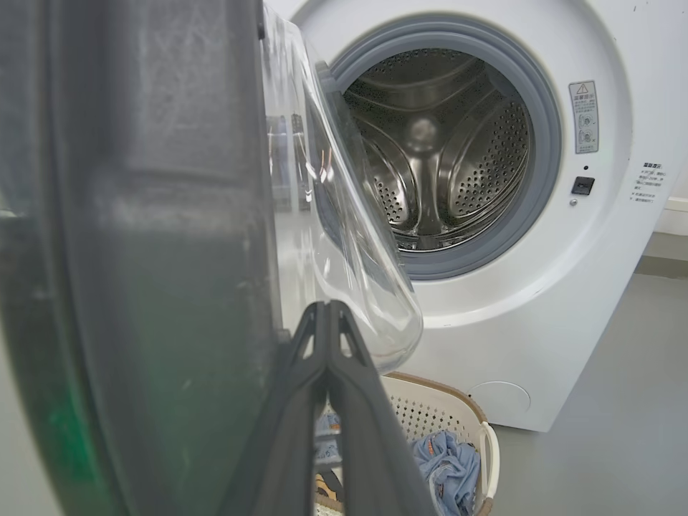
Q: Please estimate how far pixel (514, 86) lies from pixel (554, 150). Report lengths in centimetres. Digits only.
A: 9.0
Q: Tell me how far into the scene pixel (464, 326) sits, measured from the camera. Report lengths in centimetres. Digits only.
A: 54.1
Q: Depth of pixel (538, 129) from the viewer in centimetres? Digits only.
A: 40.9
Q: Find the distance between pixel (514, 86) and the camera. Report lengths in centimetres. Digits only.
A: 39.8
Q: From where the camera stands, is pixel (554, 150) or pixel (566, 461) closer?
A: pixel (554, 150)
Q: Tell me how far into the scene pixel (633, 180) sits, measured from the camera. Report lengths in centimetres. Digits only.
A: 40.1
